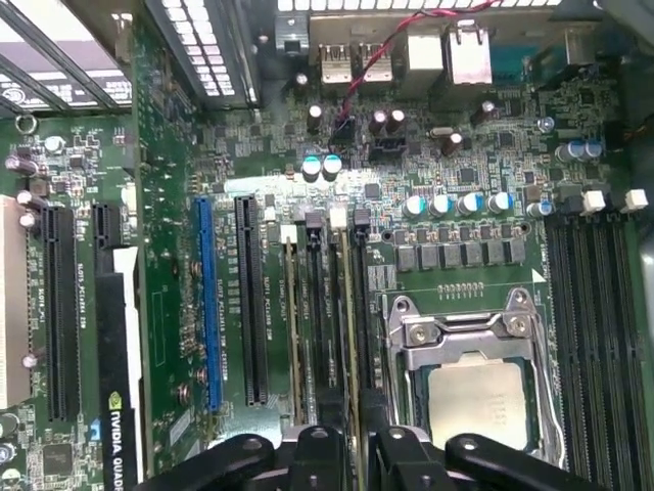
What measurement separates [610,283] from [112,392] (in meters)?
0.211

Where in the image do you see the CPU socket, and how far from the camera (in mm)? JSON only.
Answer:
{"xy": [481, 394], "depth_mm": 177}

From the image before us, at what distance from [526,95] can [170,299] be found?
186 mm

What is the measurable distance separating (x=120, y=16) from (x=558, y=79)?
183 millimetres

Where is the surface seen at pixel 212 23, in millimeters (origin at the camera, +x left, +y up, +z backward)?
(36, 70, -124)

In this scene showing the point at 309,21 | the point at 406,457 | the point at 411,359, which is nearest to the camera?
the point at 406,457

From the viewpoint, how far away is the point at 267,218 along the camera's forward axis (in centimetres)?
18.1

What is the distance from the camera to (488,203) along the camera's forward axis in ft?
0.621

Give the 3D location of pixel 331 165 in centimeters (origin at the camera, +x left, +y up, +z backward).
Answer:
(-0.2, 3.7, -17.8)

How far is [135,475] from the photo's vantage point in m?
0.108

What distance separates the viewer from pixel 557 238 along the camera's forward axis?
0.187m

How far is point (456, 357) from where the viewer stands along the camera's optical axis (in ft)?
0.586

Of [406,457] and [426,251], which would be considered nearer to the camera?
[406,457]

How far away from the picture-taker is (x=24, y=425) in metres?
0.171

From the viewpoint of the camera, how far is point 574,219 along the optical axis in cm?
17.9

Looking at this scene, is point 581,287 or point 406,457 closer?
point 406,457

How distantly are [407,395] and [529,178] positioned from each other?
0.117 m

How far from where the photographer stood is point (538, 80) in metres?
0.193
